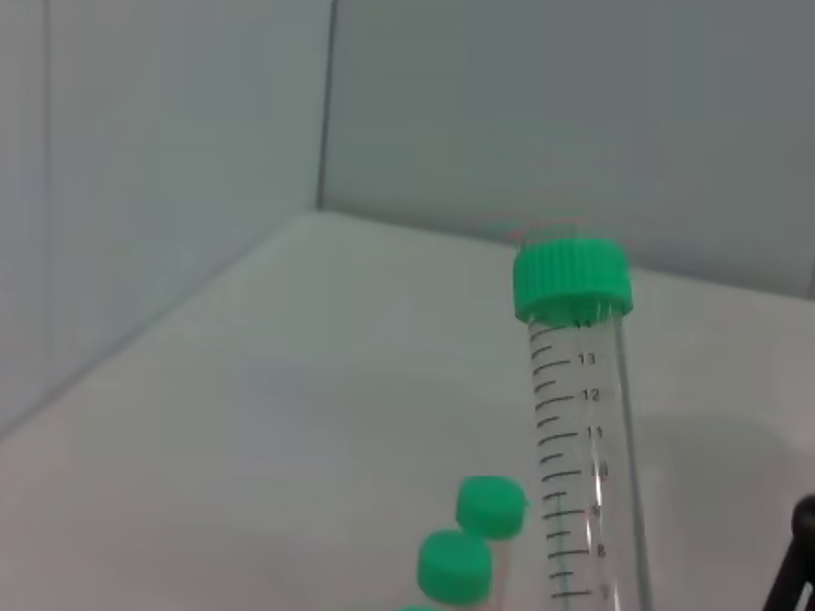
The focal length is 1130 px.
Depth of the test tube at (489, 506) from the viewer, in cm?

33.4 centimetres

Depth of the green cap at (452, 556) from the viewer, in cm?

30.8 centimetres

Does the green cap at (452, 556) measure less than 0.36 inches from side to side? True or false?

false

